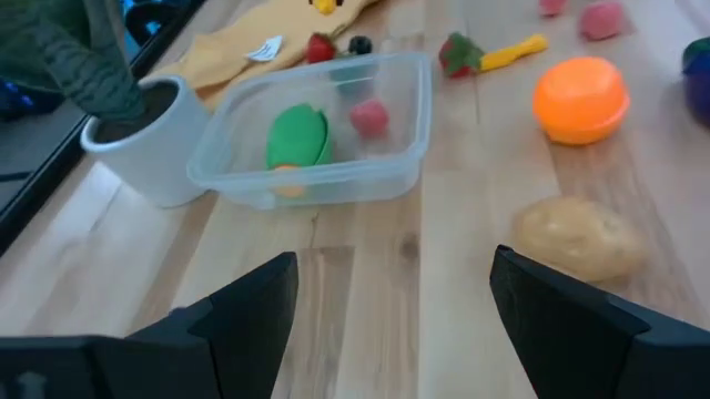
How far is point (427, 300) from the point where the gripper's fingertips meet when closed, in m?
0.109

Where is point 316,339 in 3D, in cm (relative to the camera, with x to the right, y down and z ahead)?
(-2.5, 8.0, 21.1)

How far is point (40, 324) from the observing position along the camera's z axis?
0.916ft

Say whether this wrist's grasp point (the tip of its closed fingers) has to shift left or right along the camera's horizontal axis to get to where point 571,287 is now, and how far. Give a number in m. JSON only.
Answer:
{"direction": "right", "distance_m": 0.036}

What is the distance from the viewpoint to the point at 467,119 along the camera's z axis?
0.943ft

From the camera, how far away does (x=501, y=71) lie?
0.312 metres

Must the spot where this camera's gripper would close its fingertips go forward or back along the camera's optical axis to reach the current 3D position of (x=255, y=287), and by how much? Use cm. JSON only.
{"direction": "back", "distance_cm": 3.0}

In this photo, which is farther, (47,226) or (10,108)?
(10,108)

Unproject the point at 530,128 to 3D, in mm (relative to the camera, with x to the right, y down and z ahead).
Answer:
(127, -56, 264)

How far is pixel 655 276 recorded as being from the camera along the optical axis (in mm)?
182

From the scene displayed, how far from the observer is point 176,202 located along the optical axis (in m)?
0.317

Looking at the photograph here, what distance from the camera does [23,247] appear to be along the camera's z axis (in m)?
0.347

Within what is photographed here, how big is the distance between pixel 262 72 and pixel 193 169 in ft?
0.650

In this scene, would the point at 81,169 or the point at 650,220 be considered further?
the point at 81,169

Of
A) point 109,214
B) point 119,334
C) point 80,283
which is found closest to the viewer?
point 119,334

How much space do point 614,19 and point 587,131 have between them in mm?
139

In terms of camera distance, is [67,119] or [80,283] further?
[67,119]

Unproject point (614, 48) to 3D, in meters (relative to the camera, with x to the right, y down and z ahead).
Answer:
(0.209, -0.128, 0.291)

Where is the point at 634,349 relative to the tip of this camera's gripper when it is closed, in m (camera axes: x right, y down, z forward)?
(0.033, 0.004, -0.053)

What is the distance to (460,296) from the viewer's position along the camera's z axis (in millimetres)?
204

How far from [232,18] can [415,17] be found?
0.317m

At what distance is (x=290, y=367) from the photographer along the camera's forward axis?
0.674ft

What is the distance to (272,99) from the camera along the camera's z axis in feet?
1.048

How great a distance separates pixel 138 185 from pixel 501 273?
0.299 metres

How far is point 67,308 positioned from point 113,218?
0.287ft

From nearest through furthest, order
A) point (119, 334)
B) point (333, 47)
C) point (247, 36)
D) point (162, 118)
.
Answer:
1. point (119, 334)
2. point (162, 118)
3. point (333, 47)
4. point (247, 36)

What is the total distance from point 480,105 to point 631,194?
127 millimetres
